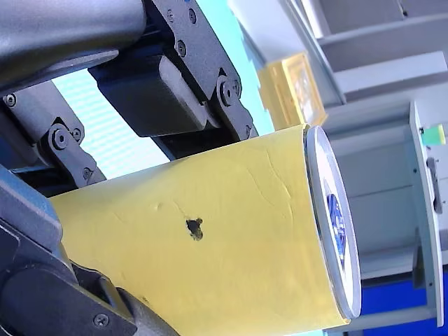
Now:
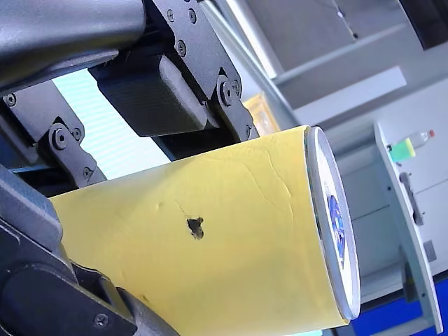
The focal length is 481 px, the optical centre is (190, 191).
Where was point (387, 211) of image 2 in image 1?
[409, 190]
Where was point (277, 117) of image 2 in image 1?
[317, 78]
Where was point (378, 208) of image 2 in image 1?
[402, 185]
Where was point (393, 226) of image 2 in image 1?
[413, 207]
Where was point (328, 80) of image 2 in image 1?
[372, 50]
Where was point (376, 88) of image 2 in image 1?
[418, 68]
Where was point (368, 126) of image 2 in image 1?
[405, 103]
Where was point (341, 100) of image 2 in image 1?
[383, 72]
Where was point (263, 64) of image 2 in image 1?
[311, 24]
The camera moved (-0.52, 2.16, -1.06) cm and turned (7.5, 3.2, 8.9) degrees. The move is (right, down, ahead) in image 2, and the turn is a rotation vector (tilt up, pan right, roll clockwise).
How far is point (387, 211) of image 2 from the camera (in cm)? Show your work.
Match in image 1: (409, 190)
Lens distortion: too large to triangulate
Depth ≈ 236.0 cm
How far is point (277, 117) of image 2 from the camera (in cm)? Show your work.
Match in image 1: (317, 78)
Lens distortion: too large to triangulate
Depth ≈ 237.5 cm
